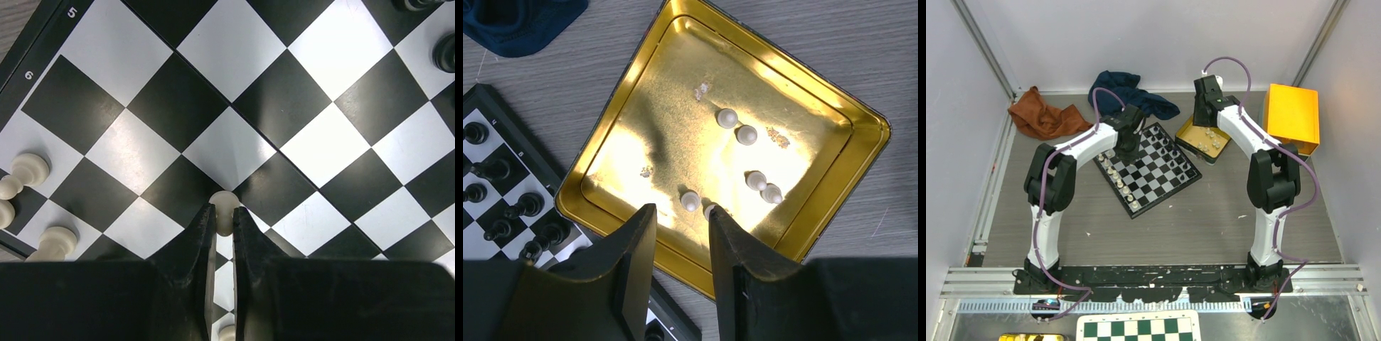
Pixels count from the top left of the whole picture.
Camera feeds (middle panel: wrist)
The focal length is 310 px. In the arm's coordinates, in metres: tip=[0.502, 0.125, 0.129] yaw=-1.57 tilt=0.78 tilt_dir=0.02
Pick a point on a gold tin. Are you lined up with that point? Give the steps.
Gold tin: pixel (880, 131)
Going straight down, the gripper lands at: (685, 184)
Gap right in the picture ≈ 0.132 m
Gap up in the picture ≈ 0.042 m
Picture right, in the arm's axes = (cos(yaw), sin(yaw)) = (cos(-1.57), sin(-1.57)) = (0.001, -1.000)
Picture up, in the arm's axes = (-sin(yaw), cos(yaw)) = (1.000, 0.001)
Move = gap right * picture right + gap up * picture up = 0.132 * (0.001, -1.000) + 0.042 * (1.000, 0.001) = (0.042, -0.132) m
New position = tip + move = (0.502, 0.125) + (0.042, -0.132) = (0.544, -0.007) m
Distance to move = sqrt(0.042^2 + (-0.132)^2) = 0.139 m
Lined up (within 0.02 m)? 0.139 >= 0.02, so no
